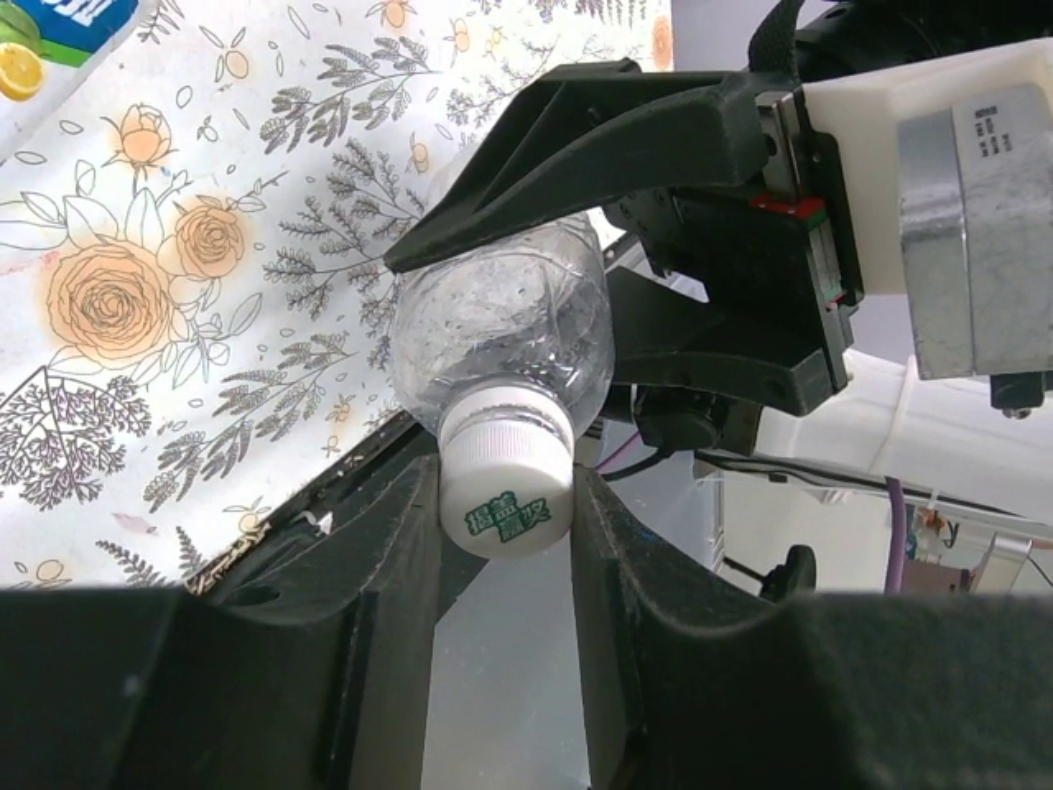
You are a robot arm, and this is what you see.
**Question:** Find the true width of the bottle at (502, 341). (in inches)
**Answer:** 2.2 in

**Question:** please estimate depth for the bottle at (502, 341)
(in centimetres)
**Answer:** 16.1 cm

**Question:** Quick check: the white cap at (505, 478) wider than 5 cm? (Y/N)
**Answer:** N

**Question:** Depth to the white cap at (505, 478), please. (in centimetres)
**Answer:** 12.9 cm

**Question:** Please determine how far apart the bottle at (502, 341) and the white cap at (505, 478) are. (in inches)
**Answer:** 1.7 in

